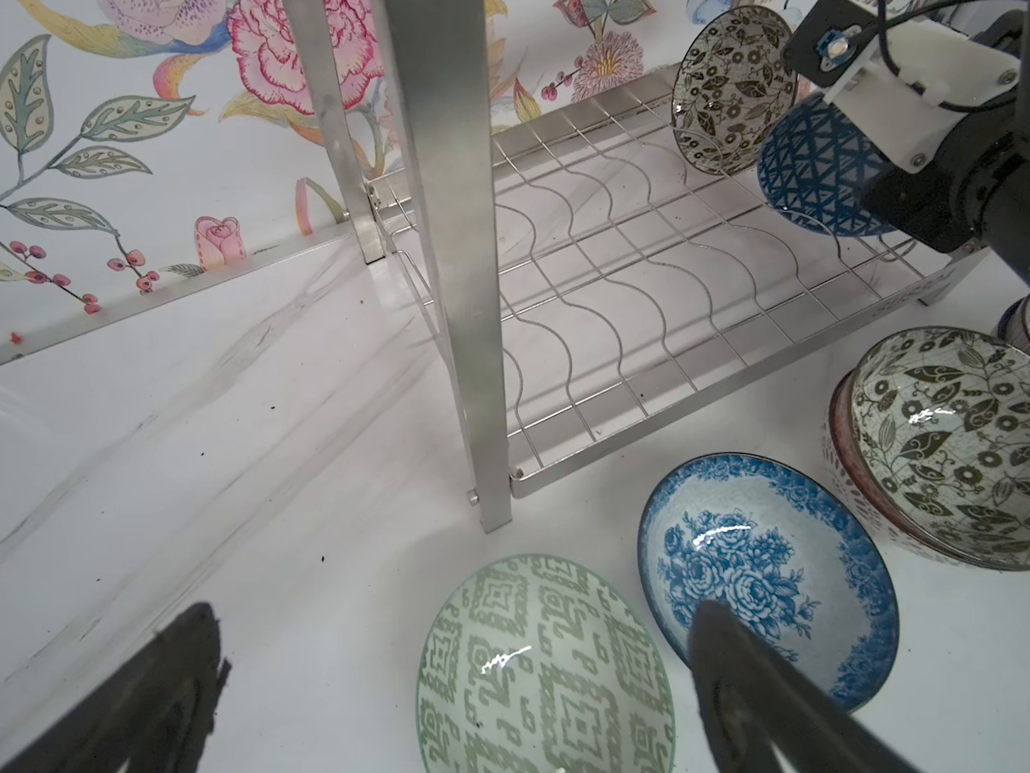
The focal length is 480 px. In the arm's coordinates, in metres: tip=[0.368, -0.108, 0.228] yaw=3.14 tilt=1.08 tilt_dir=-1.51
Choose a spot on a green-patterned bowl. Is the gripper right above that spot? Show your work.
Green-patterned bowl: pixel (544, 708)
Spot straight below the gripper: (495, 687)
Gap right in the image ≈ 0.026 m
Gap up in the image ≈ -0.010 m
Image right, in the arm's axes = (cos(yaw), sin(yaw)) = (cos(3.14), sin(3.14)) = (-1.000, 0.002)
Image up, in the arm's axes = (-sin(yaw), cos(yaw)) = (-0.002, -1.000)
Move = gap right * image right + gap up * image up = 0.026 * (-1.000, 0.002) + (-0.010) * (-0.002, -1.000) = (-0.026, 0.010) m
New position = tip + move = (0.368, -0.108) + (-0.026, 0.010) = (0.342, -0.098) m
Length of the move = sqrt((-0.026)^2 + 0.010^2) = 0.028 m
Lined up (within 0.02 m)? 0.028 >= 0.02, so no
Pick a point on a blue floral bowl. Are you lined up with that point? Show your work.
Blue floral bowl: pixel (748, 537)
Spot straight below the gripper: (495, 687)
Gap right in the image ≈ 0.157 m
Gap up in the image ≈ 0.069 m
Image right, in the arm's axes = (cos(yaw), sin(yaw)) = (cos(3.14), sin(3.14)) = (-1.000, 0.002)
Image up, in the arm's axes = (-sin(yaw), cos(yaw)) = (-0.002, -1.000)
Move = gap right * image right + gap up * image up = 0.157 * (-1.000, 0.002) + 0.069 * (-0.002, -1.000) = (-0.157, -0.069) m
New position = tip + move = (0.368, -0.108) + (-0.157, -0.069) = (0.211, -0.177) m
Length of the move = sqrt((-0.157)^2 + (-0.069)^2) = 0.171 m
Lined up (within 0.02 m)? 0.171 >= 0.02, so no
